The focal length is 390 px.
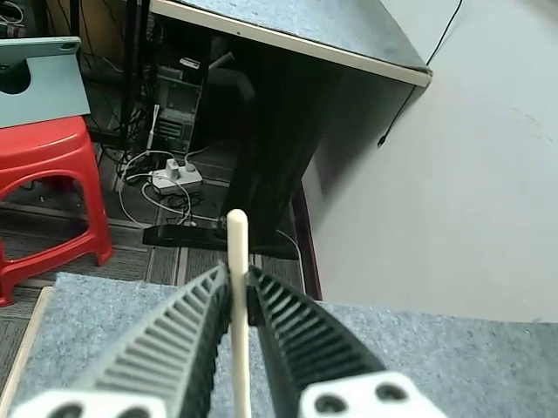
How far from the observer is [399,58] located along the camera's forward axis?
0.82 m

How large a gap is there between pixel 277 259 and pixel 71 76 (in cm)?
74.1

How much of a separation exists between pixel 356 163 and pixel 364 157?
38 millimetres

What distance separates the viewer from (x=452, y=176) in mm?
716

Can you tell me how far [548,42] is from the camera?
0.58 metres

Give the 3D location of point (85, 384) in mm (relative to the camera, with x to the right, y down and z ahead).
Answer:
(-38, 34, 78)

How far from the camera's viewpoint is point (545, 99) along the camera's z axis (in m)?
0.57

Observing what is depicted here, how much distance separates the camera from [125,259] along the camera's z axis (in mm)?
1101

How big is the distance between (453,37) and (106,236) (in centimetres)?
92.8

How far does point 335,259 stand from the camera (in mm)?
1068

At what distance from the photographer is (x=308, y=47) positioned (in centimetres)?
74.7

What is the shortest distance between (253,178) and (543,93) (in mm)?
684

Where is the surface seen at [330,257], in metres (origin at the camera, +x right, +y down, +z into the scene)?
(0.145, 0.130, 1.096)

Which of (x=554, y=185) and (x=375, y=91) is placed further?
(x=375, y=91)

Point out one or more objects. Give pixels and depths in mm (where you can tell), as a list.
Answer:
- pale chopstick (238, 236): 126 mm
- red stool (44, 174)

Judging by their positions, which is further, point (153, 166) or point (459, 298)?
point (153, 166)

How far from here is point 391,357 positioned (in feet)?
1.12
